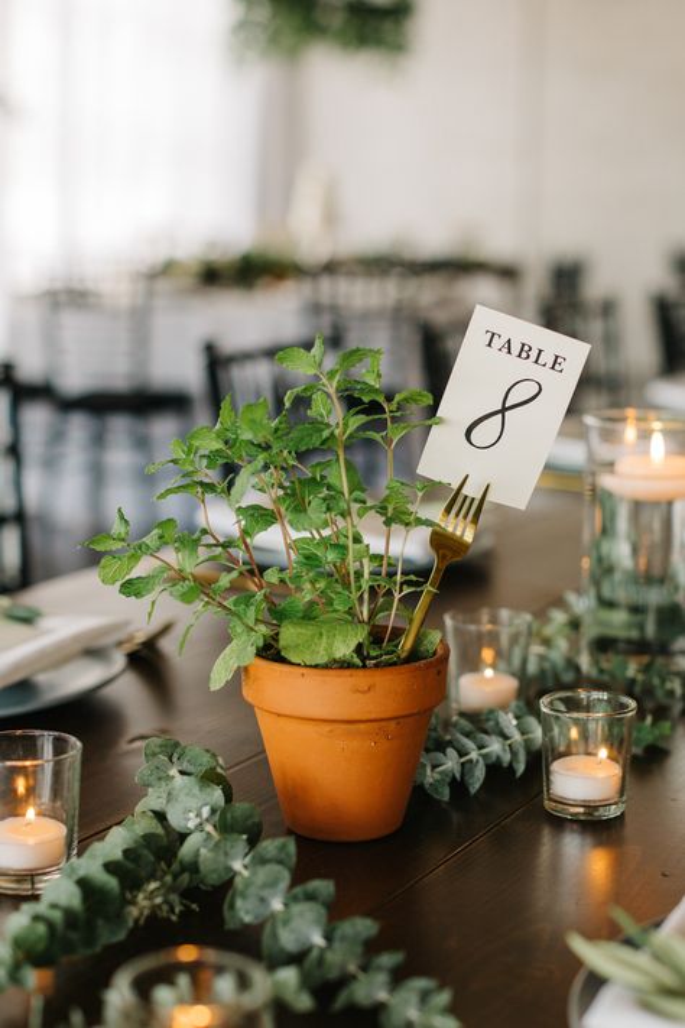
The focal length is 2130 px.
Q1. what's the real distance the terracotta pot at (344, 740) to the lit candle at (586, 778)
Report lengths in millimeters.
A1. 150 mm

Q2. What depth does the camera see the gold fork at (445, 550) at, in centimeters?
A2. 118.1 cm

